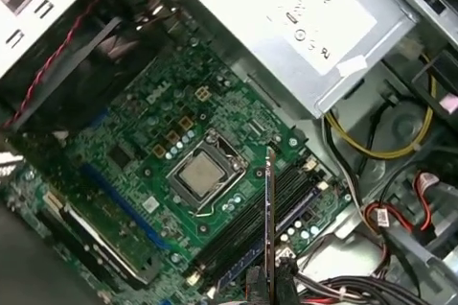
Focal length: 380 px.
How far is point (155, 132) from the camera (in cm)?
35.9
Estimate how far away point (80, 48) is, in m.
0.22
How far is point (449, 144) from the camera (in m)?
0.35
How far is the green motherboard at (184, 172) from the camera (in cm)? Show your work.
Physical size ≈ 24.4 cm
Endpoints: (66, 261), (270, 109)
Apparent size = √((270 - 66)² + (261 - 109)²) = 254 px
Distance = focal length · physical size / apparent size = 380 · 24.4 / 254 = 36.5 cm
